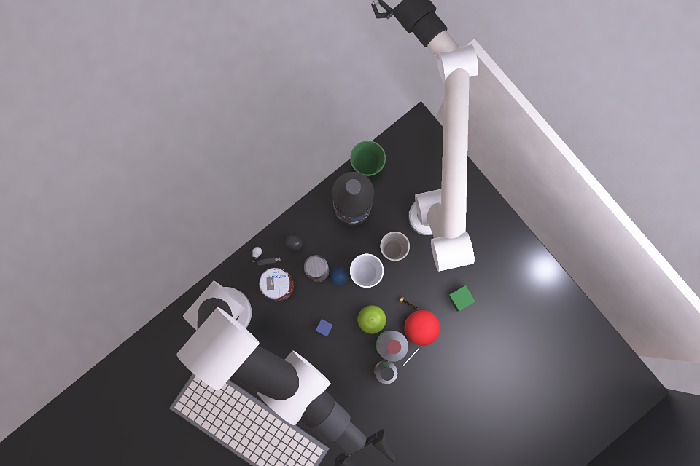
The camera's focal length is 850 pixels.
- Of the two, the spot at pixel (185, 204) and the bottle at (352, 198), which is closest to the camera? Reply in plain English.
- The bottle at (352, 198).
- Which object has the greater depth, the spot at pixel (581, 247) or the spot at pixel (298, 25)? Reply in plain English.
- I'd go with the spot at pixel (298, 25).
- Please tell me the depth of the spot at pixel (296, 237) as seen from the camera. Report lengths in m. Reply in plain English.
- Estimated at 1.98 m.
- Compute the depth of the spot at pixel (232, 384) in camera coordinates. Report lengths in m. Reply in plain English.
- It's roughly 1.96 m from the lens.
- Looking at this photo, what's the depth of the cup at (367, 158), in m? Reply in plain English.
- 2.03 m.
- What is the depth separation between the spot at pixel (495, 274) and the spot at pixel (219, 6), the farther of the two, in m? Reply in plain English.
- Depth difference is 0.82 m.
